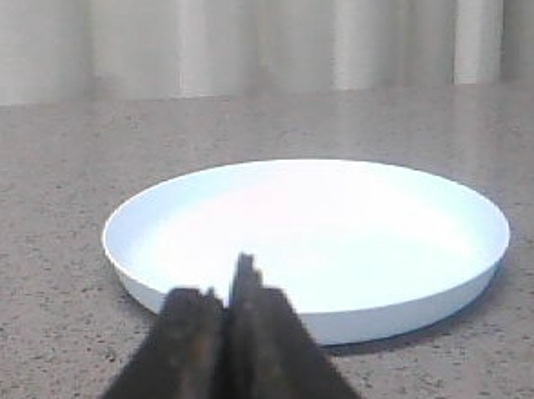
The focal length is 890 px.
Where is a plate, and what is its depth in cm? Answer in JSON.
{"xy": [306, 247], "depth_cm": 43.6}
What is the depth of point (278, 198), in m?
0.488
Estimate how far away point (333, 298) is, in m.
0.382
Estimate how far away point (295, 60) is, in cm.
78.1
